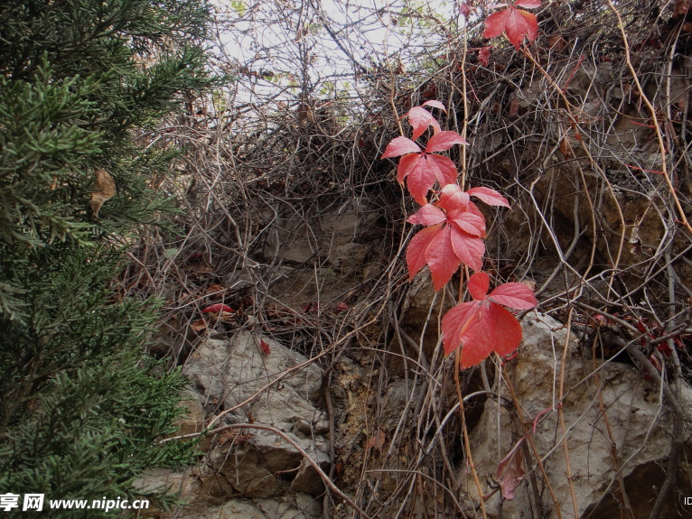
Q1. please estimate depth for the red leaf at column 510, row 470
[m] No need to be exact.
A1. 0.64 m

Q2. please estimate depth for the rock at column 265, row 407
[m] No need to be exact.
A2. 0.92 m

Q3. What's the spatial distance between the red leaf at column 510, row 470 and the rock at column 265, row 407 (m)? No need to be exact.
A3. 0.45 m

Q4. The rock at column 265, row 407 less wide than 0.1 m? True or false?
A4. false

Q5. Measure longest side of the rock at column 265, row 407. [m] No need to be exact.
A5. 0.27 m

Q6. How long is it, the red leaf at column 510, row 470 (m)? No need to be exact.
A6. 0.07 m

